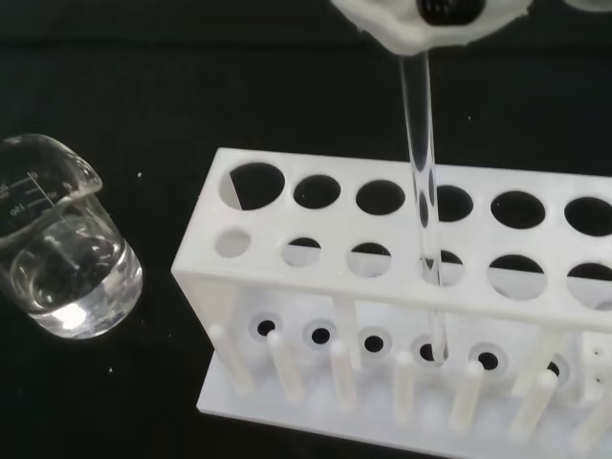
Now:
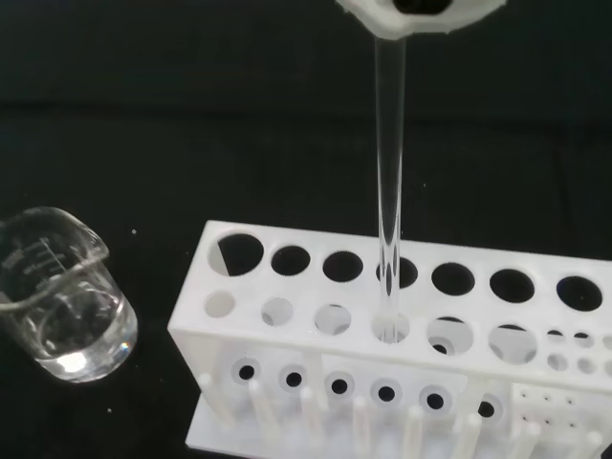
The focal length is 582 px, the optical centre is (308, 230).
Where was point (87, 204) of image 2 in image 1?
[89, 146]
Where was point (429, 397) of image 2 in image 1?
[481, 356]
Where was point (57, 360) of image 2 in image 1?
[53, 315]
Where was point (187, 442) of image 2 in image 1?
[199, 406]
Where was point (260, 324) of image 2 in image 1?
[281, 265]
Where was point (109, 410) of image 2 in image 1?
[110, 370]
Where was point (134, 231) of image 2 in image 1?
[140, 174]
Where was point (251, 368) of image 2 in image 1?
[271, 323]
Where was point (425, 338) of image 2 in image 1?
[485, 280]
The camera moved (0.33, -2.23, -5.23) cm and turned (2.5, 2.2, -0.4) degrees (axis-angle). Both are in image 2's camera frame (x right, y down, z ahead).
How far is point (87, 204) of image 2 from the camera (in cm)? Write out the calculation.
Match in image 1: (89, 146)
Lens distortion: small
With the camera's turn undone = (89, 146) rotated by (-2.5, -2.2, 0.4) degrees = (65, 169)
Parallax in y = 169 − 204 = -35 px
Pixels from centre = 169 − 230 = -61 px
Depth = (focal length × move down − pixels from centre × move ahead) ÷ parallax = (582 × (-2.23) − (-61) × (-5.23)) ÷ (-35) = (-1297.86 − 319.03) ÷ (-35) = -1616.89 ÷ (-35) = 46.2 cm
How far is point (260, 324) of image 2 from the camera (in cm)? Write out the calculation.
Match in image 1: (281, 265)
Lens distortion: small
With the camera's turn undone = (281, 265) rotated by (-2.5, -2.2, 0.4) degrees = (258, 290)
Parallax in y = 290 − 324 = -34 px
Pixels from centre = 290 − 230 = 60 px
Depth = (focal length × move down − pixels from centre × move ahead) ÷ parallax = (582 × (-2.23) − 60 × (-5.23)) ÷ (-34) = (-1297.86 − (-313.8)) ÷ (-34) = -984.06 ÷ (-34) = 28.9 cm
